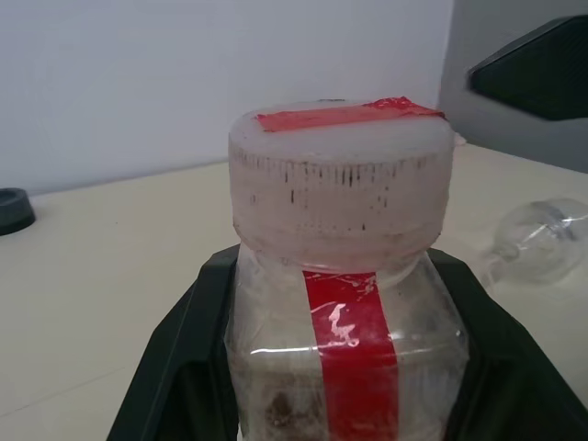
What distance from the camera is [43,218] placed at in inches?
16.58

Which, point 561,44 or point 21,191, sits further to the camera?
point 21,191

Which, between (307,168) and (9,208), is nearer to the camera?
(307,168)

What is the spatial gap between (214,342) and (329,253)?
0.02 meters

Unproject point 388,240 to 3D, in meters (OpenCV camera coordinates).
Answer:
(0.016, 0.003, 0.060)

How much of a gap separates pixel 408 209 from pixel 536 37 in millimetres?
66

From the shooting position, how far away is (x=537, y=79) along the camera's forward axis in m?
0.09

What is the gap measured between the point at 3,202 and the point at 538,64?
1.570ft

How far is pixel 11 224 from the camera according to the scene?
39.1 cm

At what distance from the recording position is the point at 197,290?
2.73 inches

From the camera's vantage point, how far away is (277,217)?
60 mm

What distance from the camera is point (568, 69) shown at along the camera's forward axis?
0.09 meters

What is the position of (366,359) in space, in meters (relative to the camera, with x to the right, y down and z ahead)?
(0.011, 0.022, 0.057)

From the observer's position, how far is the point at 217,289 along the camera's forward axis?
0.07 m

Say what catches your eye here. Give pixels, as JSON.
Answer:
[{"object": "wine glass", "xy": [542, 241]}]

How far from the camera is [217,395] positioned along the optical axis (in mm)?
61

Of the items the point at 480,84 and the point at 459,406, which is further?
the point at 480,84

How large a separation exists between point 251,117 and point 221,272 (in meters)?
0.03
